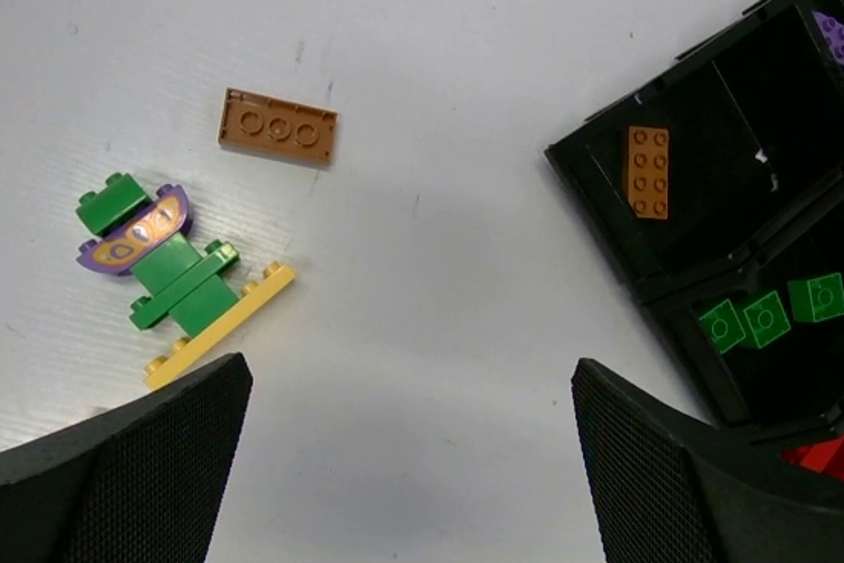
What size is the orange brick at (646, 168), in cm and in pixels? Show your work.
Real span ≈ 6.3 cm
Edge pixels: (646, 128), (646, 218)
Span in pixels = 218 - 128 = 90 px
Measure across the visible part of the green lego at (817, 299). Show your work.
Real span ≈ 3.1 cm
Edge pixels: (814, 278), (821, 319)
Span in pixels = sqrt((821 - 814)^2 + (319 - 278)^2) = 42 px
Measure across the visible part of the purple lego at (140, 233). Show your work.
Real span ≈ 5.9 cm
Edge pixels: (90, 269), (188, 201)
Span in pixels = sqrt((188 - 90)^2 + (269 - 201)^2) = 119 px
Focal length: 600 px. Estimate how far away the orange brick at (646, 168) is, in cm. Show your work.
Distance = focal length * real span / span in pixels = 600 * 6.3 / 90 = 42.0 cm
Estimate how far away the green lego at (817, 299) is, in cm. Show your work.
Distance = focal length * real span / span in pixels = 600 * 3.1 / 42 = 44.3 cm
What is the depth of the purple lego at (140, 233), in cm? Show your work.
Distance = focal length * real span / span in pixels = 600 * 5.9 / 119 = 29.7 cm
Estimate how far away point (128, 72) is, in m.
0.338
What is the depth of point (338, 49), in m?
0.373
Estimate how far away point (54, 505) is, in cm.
7.5
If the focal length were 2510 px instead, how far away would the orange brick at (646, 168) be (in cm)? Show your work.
Distance = focal length * real span / span in pixels = 2510 * 6.3 / 90 = 175.7 cm
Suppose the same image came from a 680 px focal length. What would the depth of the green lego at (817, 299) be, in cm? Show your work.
Distance = focal length * real span / span in pixels = 680 * 3.1 / 42 = 50.2 cm
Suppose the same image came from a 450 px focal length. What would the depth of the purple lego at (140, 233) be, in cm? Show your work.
Distance = focal length * real span / span in pixels = 450 * 5.9 / 119 = 22.3 cm
